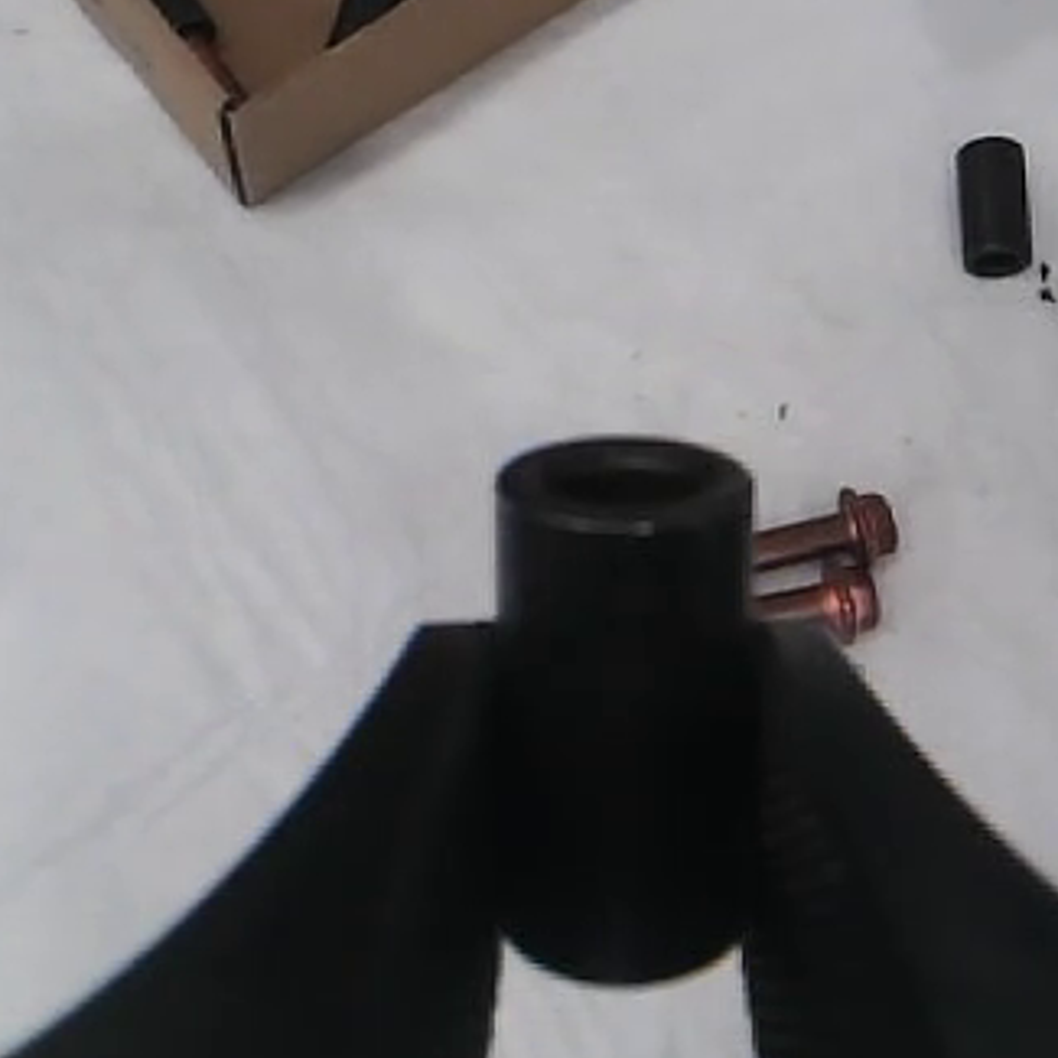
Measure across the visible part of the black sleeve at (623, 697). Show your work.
Real size ≈ 3.7 cm
Opposite edges: (623, 437), (623, 984)
Size in the image = 984 - 437 = 547 px
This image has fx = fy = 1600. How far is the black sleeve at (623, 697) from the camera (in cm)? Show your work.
Depth = focal length × real size / size in the image = 1600 × 3.7 / 547 = 10.8 cm
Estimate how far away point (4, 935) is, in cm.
32.7
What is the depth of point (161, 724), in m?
0.346
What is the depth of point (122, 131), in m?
0.402
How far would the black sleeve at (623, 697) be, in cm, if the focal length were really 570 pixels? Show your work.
Depth = focal length × real size / size in the image = 570 × 3.7 / 547 = 3.9 cm
